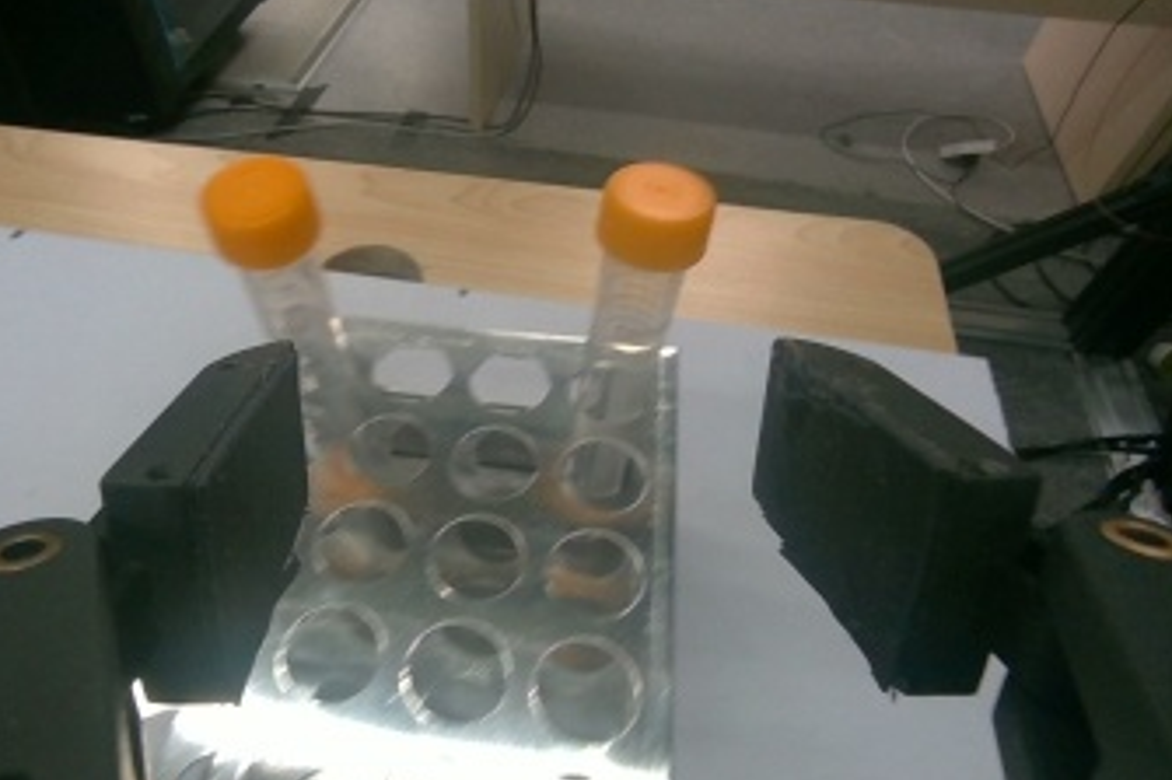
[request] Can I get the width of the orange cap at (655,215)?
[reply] 2.0 centimeters
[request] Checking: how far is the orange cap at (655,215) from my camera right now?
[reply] 13.6 centimeters
